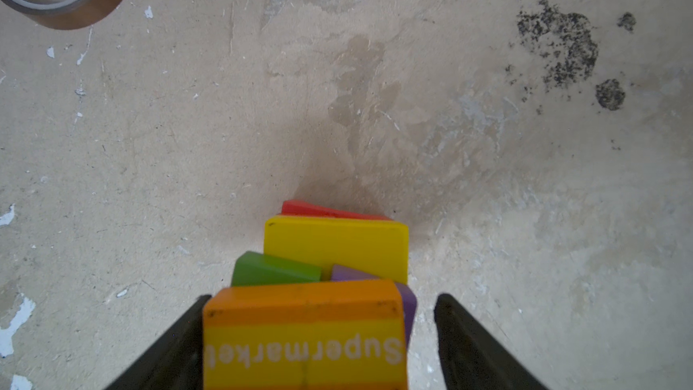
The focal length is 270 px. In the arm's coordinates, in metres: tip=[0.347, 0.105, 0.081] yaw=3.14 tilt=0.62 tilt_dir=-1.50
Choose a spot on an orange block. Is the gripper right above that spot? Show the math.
Orange block: pixel (313, 341)
Where the gripper would land: (321, 312)
Gap right in the image ≈ -0.001 m
Gap up in the image ≈ 0.003 m
Image right, in the arm's axes = (cos(yaw), sin(yaw)) = (cos(3.14), sin(3.14)) = (-1.000, 0.002)
Image up, in the arm's axes = (-sin(yaw), cos(yaw)) = (-0.002, -1.000)
Move = gap right * image right + gap up * image up = -0.001 * (-1.000, 0.002) + 0.003 * (-0.002, -1.000) = (0.001, -0.003) m
Goal = tip + move = (0.347, 0.105) + (0.001, -0.003) = (0.348, 0.102) m
Distance to move = sqrt(0.001^2 + (-0.003)^2) = 0.003 m
Lined up (within 0.02 m)? 0.003 < 0.02, so yes
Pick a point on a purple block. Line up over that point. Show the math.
Purple block: pixel (342, 273)
Where the gripper would land: (321, 312)
Gap right in the image ≈ 0.007 m
Gap up in the image ≈ 0.011 m
Image right, in the arm's axes = (cos(yaw), sin(yaw)) = (cos(3.14), sin(3.14)) = (-1.000, 0.002)
Image up, in the arm's axes = (-sin(yaw), cos(yaw)) = (-0.002, -1.000)
Move = gap right * image right + gap up * image up = 0.007 * (-1.000, 0.002) + 0.011 * (-0.002, -1.000) = (-0.007, -0.011) m
Goal = tip + move = (0.347, 0.105) + (-0.007, -0.011) = (0.340, 0.094) m
Distance to move = sqrt((-0.007)^2 + (-0.011)^2) = 0.013 m
Lined up already (within 0.02 m)? 0.013 < 0.02, so yes
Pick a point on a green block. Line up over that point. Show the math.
Green block: pixel (260, 270)
Where the gripper would land: (321, 312)
Gap right in the image ≈ -0.020 m
Gap up in the image ≈ 0.015 m
Image right, in the arm's axes = (cos(yaw), sin(yaw)) = (cos(3.14), sin(3.14)) = (-1.000, 0.002)
Image up, in the arm's axes = (-sin(yaw), cos(yaw)) = (-0.002, -1.000)
Move = gap right * image right + gap up * image up = -0.020 * (-1.000, 0.002) + 0.015 * (-0.002, -1.000) = (0.020, -0.015) m
Goal = tip + move = (0.347, 0.105) + (0.020, -0.015) = (0.367, 0.090) m
Distance to move = sqrt(0.020^2 + (-0.015)^2) = 0.025 m
Lined up already (within 0.02 m)? 0.025 >= 0.02, so no
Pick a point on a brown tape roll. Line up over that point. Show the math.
Brown tape roll: pixel (77, 12)
Where the gripper would land: (321, 312)
Gap right in the image ≈ -0.163 m
Gap up in the image ≈ 0.151 m
Image right, in the arm's axes = (cos(yaw), sin(yaw)) = (cos(3.14), sin(3.14)) = (-1.000, 0.002)
Image up, in the arm's axes = (-sin(yaw), cos(yaw)) = (-0.002, -1.000)
Move = gap right * image right + gap up * image up = -0.163 * (-1.000, 0.002) + 0.151 * (-0.002, -1.000) = (0.163, -0.151) m
Goal = tip + move = (0.347, 0.105) + (0.163, -0.151) = (0.510, -0.046) m
Distance to move = sqrt(0.163^2 + (-0.151)^2) = 0.222 m
Lined up already (within 0.02 m)? 0.222 >= 0.02, so no
